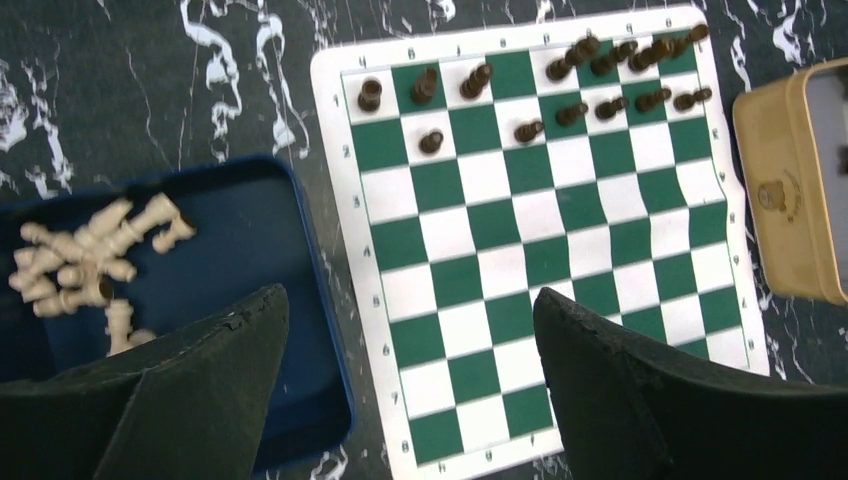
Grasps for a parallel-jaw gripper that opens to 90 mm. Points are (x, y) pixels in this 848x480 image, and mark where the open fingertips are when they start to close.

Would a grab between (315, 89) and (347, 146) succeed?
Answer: No

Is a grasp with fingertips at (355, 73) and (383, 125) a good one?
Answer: Yes

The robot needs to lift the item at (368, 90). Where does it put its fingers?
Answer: [[344, 95], [393, 105]]

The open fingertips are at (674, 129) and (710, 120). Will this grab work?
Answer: No

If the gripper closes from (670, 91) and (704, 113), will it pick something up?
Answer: Yes

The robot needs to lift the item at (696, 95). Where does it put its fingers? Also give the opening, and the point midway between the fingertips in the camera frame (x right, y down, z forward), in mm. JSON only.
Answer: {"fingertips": [[684, 115], [691, 87]], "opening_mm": 25, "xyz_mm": [225, -118, 354]}

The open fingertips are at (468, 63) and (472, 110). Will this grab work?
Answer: Yes

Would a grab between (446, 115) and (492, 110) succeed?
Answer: No

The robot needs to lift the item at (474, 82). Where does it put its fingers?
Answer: [[472, 65], [474, 108]]

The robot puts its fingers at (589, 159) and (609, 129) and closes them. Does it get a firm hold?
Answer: No

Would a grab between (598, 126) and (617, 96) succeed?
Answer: Yes

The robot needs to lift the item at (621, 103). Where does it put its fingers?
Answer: [[595, 98], [618, 122]]

